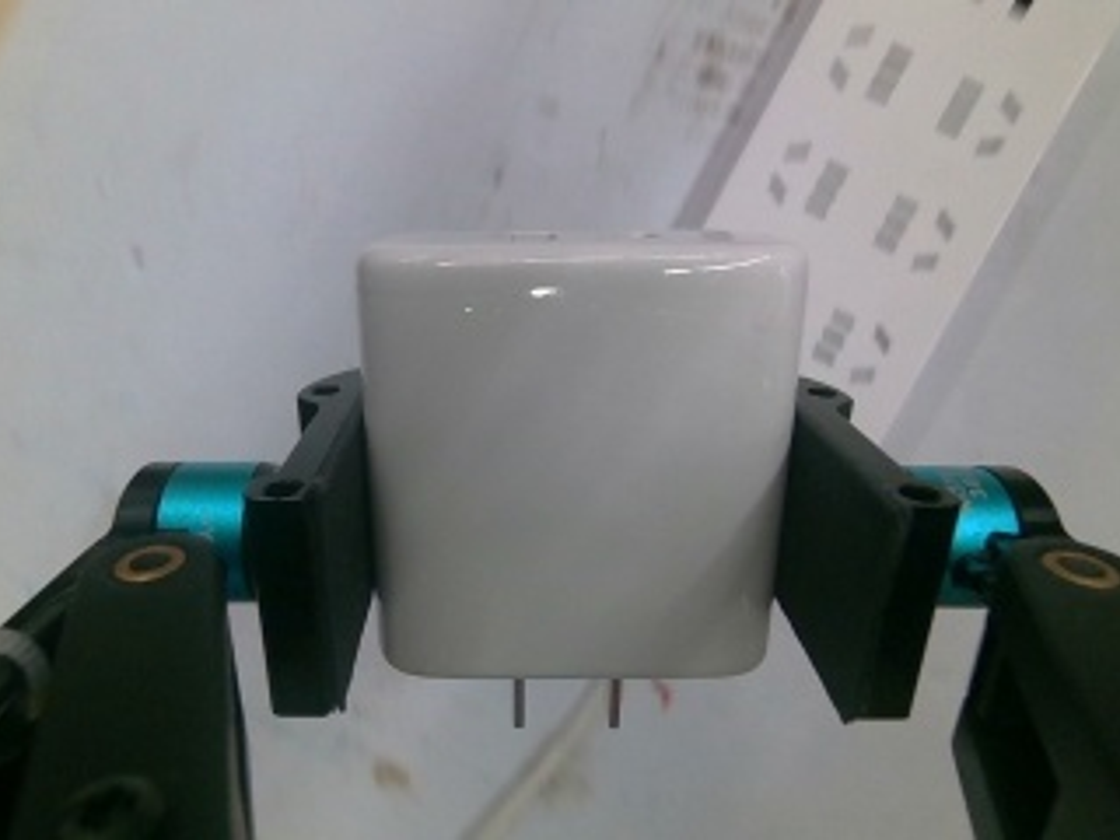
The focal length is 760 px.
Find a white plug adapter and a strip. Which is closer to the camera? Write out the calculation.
White plug adapter: at (579, 460), depth ≈ 8.9 cm
Strip: at (915, 159), depth ≈ 25.0 cm
Depths: 8.9 < 25.0
Answer: white plug adapter
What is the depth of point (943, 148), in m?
0.25
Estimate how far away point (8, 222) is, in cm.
31.2
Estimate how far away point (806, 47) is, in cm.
25.3
